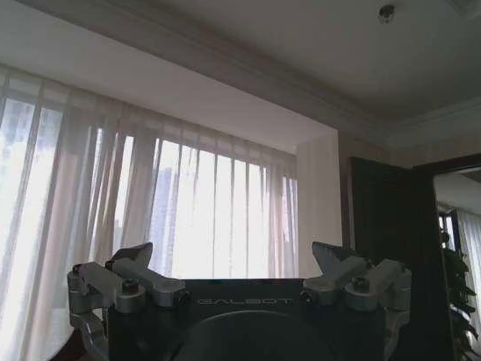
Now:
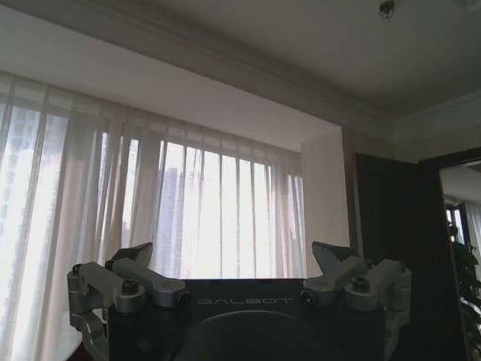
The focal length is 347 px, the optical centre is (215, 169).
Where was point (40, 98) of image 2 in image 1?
[35, 91]
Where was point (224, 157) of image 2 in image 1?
[219, 157]
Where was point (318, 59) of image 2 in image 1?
[316, 61]
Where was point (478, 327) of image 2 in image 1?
[467, 333]
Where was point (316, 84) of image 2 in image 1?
[314, 87]
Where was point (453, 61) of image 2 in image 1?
[450, 69]
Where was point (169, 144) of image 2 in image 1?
[165, 142]
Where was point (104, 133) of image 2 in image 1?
[99, 129]
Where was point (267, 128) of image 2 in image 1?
[263, 129]
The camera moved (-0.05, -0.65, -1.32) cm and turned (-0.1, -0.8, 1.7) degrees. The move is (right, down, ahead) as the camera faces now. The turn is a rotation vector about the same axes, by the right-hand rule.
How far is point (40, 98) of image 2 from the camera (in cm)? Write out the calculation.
Match in image 1: (35, 91)
Lens distortion: small
Without the rotation = (35, 91) rotated by (0.1, 0.8, -1.7) degrees = (39, 96)
Shift in y = 96 - 98 = -2 px, too small to triangulate
Depth: about 227.5 cm
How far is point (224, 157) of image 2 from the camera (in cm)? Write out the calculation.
Match in image 1: (219, 157)
Lens distortion: small
Without the rotation = (219, 157) rotated by (0.1, 0.8, -1.7) degrees = (223, 156)
Shift in x = 223 - 224 = -1 px, too small to triangulate
Depth: about 303.9 cm
